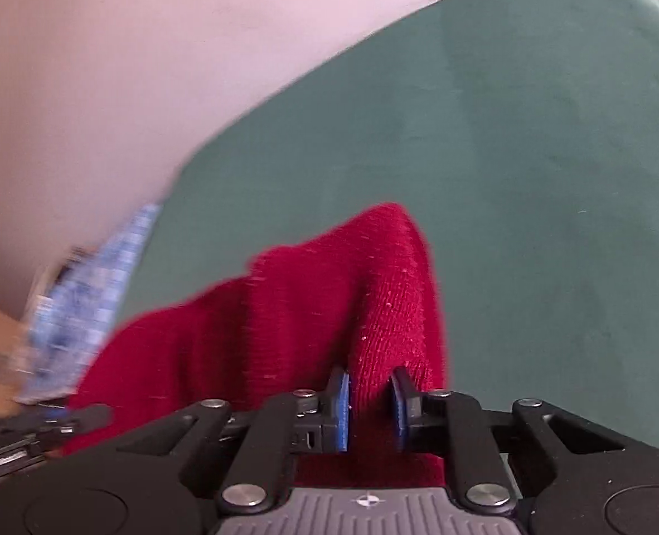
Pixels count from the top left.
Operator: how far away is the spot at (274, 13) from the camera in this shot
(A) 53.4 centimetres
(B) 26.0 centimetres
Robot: (A)
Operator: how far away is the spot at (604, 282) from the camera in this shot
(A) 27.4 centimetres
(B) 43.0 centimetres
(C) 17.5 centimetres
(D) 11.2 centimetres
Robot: (C)
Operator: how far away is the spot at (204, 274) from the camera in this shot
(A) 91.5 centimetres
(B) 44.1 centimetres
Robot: (B)
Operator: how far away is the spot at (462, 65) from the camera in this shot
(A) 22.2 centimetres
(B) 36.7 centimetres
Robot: (B)
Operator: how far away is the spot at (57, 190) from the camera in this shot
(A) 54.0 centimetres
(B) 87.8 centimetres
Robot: (B)
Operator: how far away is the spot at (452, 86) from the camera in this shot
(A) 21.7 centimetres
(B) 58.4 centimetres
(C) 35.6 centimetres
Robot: (C)
